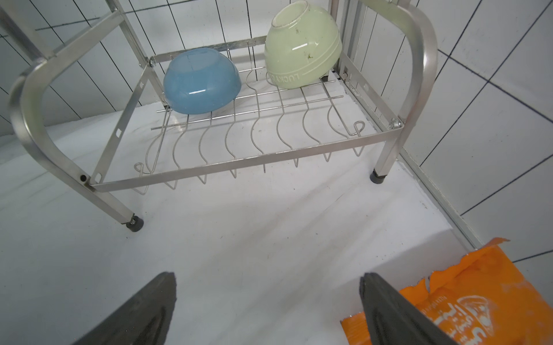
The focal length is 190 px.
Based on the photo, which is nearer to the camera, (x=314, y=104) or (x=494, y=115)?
(x=494, y=115)

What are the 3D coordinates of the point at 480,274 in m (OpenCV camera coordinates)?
(0.170, 0.076, 0.155)

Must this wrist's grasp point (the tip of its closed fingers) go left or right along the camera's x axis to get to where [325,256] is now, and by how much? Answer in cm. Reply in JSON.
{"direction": "right", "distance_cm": 5.9}

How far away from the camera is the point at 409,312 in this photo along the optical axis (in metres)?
0.070

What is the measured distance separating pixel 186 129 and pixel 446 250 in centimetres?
38.5

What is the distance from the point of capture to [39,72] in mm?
156

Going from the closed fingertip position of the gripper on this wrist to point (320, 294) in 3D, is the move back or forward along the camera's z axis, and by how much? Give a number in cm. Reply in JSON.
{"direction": "forward", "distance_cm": 9.0}

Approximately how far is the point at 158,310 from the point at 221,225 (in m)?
0.158

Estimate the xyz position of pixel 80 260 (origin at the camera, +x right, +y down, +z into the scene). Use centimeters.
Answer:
(-21.9, 9.5, 22.4)

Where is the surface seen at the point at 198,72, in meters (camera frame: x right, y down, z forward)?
(-0.096, -0.126, 0.260)

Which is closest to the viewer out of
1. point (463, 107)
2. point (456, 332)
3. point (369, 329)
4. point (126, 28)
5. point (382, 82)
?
point (369, 329)

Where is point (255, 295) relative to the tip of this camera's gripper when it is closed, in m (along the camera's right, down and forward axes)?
(-0.014, 0.063, 0.095)

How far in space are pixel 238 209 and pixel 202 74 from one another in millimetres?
174

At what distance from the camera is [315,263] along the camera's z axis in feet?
0.664

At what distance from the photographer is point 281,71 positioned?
0.886 ft

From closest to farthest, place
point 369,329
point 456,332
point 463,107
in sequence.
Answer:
point 369,329 → point 456,332 → point 463,107

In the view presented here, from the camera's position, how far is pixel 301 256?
0.680 ft

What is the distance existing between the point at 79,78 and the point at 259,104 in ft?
1.164

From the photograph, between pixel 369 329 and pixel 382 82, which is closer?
pixel 369 329

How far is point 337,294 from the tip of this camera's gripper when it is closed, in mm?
125

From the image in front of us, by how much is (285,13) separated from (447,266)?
1.091 feet

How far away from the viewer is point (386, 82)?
338 mm

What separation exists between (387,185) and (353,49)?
0.964 ft

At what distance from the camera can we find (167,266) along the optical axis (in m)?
0.212

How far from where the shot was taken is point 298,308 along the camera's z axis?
0.594 ft

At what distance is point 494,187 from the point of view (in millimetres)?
213

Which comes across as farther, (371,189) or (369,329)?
(371,189)
